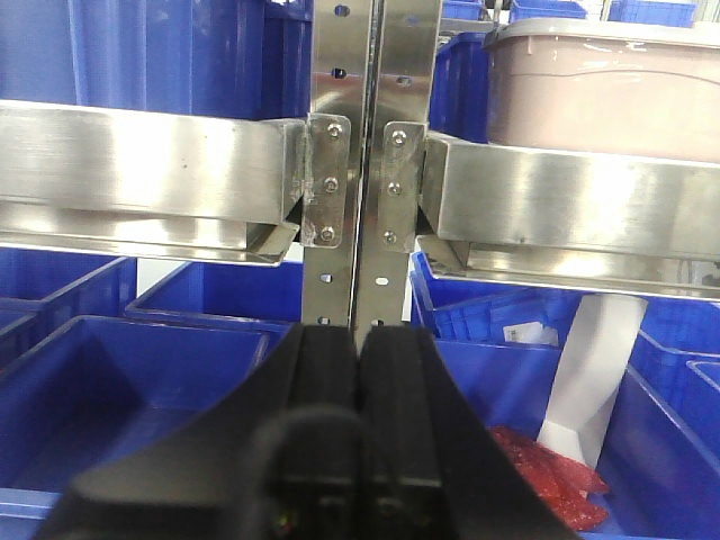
<question>depth from camera for the perforated uprights @ (374, 169)</question>
<answer>47 cm</answer>
<question>Tell me the distance from the viewpoint to point (369, 524).</question>
<answer>7 cm</answer>
<question>Okay, point (564, 334) versus point (519, 492): which one's closer to the camera?</question>
<answer>point (519, 492)</answer>
<question>Locate any bin with one point.</question>
<answer>(608, 95)</answer>
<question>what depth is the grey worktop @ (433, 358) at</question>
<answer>I don't see any grey worktop in this image.</answer>
